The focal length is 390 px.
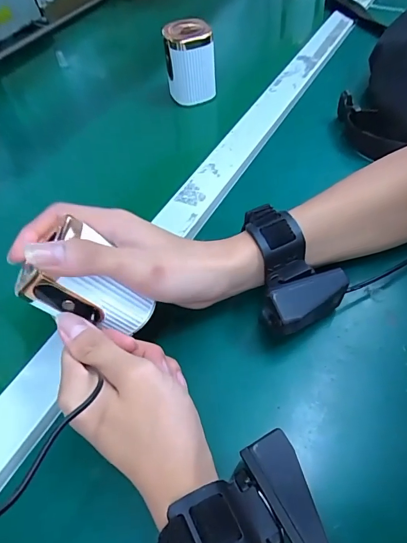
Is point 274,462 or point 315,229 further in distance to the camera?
point 315,229

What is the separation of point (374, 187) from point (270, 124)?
0.697ft

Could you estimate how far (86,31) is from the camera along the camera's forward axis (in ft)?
2.365

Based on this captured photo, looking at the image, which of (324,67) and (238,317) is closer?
(238,317)

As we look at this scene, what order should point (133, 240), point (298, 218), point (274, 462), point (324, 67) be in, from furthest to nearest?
point (324, 67) > point (298, 218) > point (133, 240) > point (274, 462)

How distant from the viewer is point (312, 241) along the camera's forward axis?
11.75 inches

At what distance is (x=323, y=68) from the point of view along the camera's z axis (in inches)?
21.80

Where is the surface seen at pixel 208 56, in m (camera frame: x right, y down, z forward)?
(0.009, -0.247, 0.493)

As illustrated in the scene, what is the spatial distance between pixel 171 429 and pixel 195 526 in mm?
48

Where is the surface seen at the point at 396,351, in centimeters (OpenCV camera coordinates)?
(14.7, 6.3, 27.8)

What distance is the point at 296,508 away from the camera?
187 millimetres

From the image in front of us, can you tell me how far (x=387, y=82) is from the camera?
452 millimetres

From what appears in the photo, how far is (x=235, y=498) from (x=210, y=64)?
0.479 metres

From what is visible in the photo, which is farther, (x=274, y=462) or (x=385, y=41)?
(x=385, y=41)

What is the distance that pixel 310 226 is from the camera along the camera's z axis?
0.293 metres

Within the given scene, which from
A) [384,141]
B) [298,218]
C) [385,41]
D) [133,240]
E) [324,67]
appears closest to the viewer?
[133,240]

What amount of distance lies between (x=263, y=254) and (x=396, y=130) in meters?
0.251

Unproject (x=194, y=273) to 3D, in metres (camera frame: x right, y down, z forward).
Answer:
(-0.005, 0.004, 0.251)

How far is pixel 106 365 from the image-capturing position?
0.210 m

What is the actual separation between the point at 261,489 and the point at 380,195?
23.2cm

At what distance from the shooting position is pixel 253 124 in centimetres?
48.0

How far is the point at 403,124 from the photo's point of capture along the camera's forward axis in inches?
16.39
